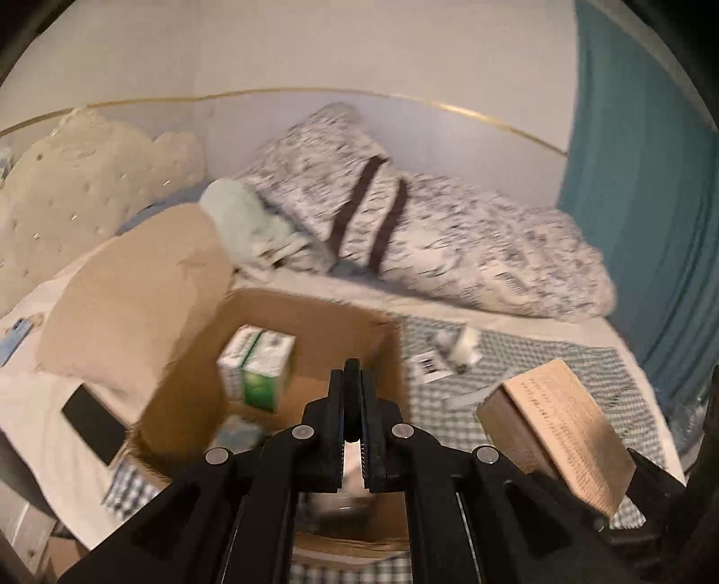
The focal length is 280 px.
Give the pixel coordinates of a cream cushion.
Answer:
(81, 192)

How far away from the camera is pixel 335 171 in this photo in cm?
63.0

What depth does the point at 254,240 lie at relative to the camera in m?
0.606

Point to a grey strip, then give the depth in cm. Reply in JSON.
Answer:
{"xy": [466, 397], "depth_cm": 42.1}

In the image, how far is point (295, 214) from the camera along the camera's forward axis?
1.966ft

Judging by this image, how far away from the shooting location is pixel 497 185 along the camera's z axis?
1108mm

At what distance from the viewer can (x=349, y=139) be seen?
0.744 meters

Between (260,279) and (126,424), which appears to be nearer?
(126,424)

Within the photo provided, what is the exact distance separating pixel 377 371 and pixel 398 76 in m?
1.288

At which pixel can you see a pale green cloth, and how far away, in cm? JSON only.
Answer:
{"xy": [252, 224], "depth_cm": 61.8}

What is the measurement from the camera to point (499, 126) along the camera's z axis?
950mm

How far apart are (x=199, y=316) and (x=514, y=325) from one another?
28.03 inches

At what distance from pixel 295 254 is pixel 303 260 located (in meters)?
0.026

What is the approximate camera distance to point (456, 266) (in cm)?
57.8

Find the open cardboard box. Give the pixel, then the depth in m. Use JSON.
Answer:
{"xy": [310, 315], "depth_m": 0.359}

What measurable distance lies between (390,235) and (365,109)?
89.6cm

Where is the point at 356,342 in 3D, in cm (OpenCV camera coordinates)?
(1.0, 4.7, 37.2)

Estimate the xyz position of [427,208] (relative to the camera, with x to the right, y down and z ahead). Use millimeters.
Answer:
(184, -235, 605)

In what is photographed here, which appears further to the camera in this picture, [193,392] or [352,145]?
[352,145]

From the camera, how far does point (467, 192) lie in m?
0.733

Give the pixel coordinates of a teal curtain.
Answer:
(651, 202)

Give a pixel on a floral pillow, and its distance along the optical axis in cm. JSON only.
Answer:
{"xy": [449, 243], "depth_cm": 58.1}

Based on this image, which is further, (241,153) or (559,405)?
(241,153)
